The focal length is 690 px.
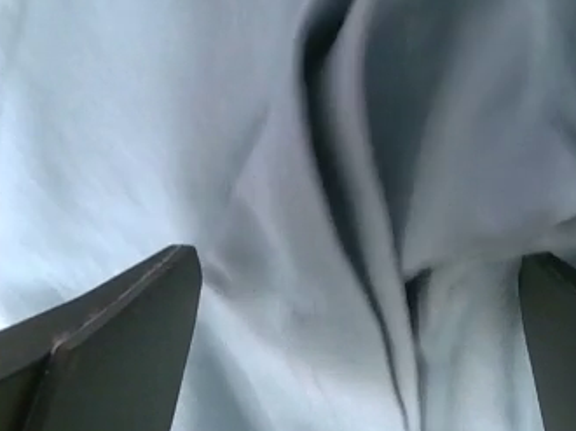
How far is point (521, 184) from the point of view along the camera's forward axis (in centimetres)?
12.4

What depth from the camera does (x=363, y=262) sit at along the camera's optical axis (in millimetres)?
143

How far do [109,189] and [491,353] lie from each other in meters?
0.10

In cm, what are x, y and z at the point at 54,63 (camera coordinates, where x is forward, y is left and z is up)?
(15.8, 5.2, 3.4)

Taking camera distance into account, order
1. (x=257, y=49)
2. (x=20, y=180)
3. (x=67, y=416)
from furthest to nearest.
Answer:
(x=20, y=180) → (x=257, y=49) → (x=67, y=416)

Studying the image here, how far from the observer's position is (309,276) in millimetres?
148

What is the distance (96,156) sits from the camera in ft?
0.54

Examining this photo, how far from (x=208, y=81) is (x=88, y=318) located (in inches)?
2.48

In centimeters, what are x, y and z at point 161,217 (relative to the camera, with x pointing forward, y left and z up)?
(16.3, 2.9, 0.0)

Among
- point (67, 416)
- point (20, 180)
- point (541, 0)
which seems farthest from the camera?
point (20, 180)

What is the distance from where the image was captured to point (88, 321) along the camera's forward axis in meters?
0.10

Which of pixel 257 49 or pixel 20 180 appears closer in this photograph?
pixel 257 49

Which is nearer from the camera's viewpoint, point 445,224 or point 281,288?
point 445,224

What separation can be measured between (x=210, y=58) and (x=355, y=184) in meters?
0.04

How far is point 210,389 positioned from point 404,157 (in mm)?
83

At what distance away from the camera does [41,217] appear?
17.3 centimetres

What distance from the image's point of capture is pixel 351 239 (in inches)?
5.62

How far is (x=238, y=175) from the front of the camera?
0.15 metres

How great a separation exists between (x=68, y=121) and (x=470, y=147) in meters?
0.09

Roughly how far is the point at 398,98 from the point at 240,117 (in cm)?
3.5

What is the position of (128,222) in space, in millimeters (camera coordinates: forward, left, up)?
(166, 37, -1)

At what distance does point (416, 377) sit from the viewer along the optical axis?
0.15 metres

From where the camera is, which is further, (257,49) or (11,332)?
(257,49)
